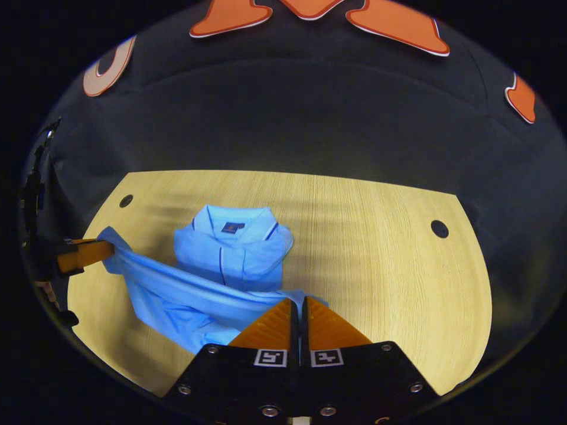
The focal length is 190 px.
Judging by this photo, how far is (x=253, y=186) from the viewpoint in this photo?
44.7 centimetres

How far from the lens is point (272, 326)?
0.310 ft

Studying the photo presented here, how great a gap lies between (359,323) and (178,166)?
0.601 meters

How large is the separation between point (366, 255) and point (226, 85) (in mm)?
429

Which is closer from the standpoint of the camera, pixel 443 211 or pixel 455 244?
pixel 455 244

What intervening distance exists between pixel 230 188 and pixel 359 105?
35.2cm

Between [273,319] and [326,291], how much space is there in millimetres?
184

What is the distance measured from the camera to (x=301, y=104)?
284 mm

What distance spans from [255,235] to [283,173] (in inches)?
8.49

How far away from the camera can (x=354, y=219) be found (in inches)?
14.17

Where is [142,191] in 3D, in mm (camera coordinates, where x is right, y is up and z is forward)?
(-447, 78, 469)

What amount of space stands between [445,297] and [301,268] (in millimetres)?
286

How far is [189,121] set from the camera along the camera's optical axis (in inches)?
12.86

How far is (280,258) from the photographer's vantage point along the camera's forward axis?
280 mm

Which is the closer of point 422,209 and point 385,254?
point 385,254

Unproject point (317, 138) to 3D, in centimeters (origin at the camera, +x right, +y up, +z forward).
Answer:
(6.6, 17.0, 35.0)

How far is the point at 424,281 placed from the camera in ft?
0.811

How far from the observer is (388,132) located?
300 millimetres

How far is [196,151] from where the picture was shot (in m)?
0.411

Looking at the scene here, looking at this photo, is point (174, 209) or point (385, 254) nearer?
point (385, 254)

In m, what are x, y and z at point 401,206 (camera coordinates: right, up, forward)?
(0.274, 0.017, 0.377)
